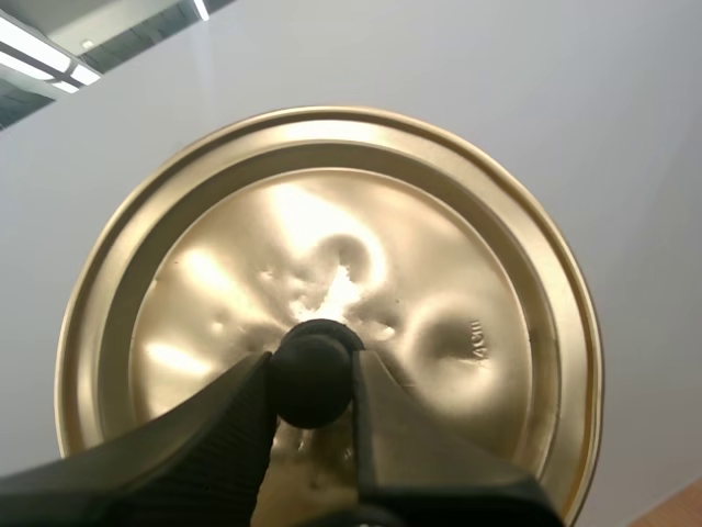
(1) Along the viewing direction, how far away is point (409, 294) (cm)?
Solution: 14.1 cm
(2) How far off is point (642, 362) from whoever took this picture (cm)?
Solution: 55.0 cm
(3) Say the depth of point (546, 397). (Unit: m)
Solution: 0.133 m
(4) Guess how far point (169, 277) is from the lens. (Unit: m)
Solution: 0.147 m
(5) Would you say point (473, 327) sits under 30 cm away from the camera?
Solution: yes
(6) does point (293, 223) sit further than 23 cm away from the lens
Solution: no
